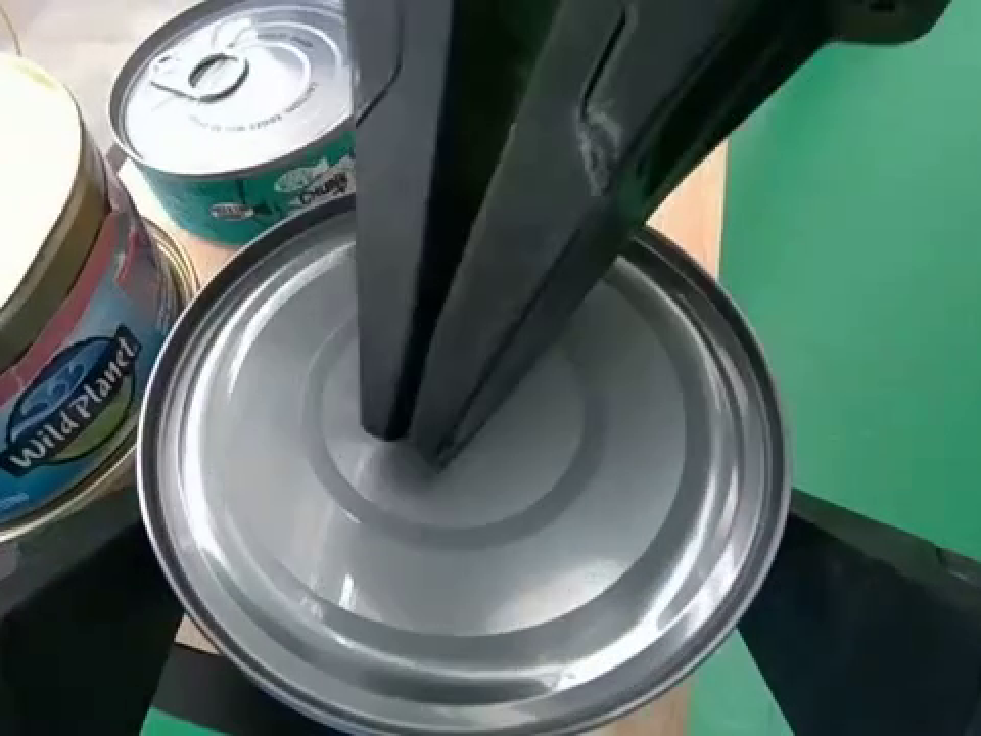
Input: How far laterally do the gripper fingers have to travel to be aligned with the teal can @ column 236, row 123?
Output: Left by 5.5 cm.
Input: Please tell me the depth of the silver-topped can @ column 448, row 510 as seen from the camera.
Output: Approx. 7.8 cm.
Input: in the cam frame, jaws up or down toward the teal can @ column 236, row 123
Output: Up.
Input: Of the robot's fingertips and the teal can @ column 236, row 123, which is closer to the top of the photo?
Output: The teal can @ column 236, row 123.
